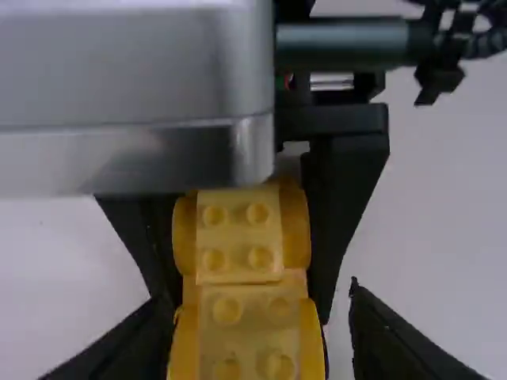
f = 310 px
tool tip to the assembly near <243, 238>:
2 cm
